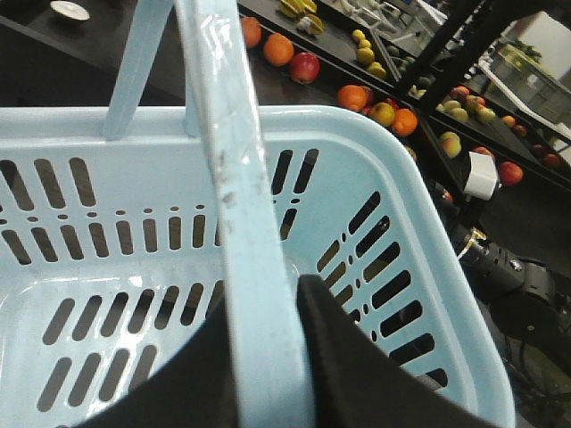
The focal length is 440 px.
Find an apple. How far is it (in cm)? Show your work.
Location: (304, 64)
Edge pixels: (304, 53), (304, 84)
Span in pixels = 84 - 53 = 31 px
Physical span ≈ 10.2 cm
Depth = focal length · physical span / span in pixels = 440 · 10.2 / 31 = 144.8 cm
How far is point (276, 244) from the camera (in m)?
0.09
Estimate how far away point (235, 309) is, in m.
0.08
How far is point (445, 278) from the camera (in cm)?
21.1
